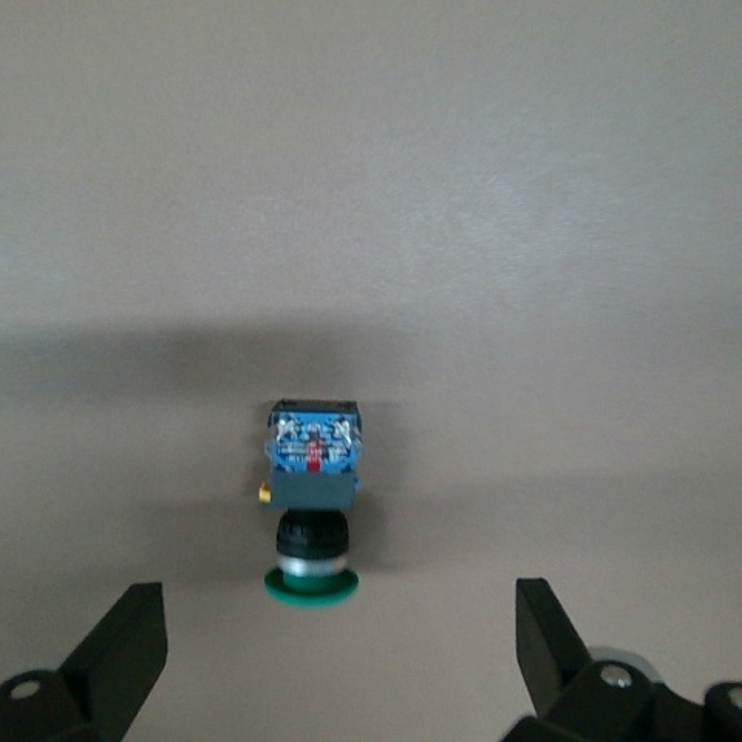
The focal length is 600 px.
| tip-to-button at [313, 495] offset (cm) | 1 to the left, then 1 up, then 6 forward |
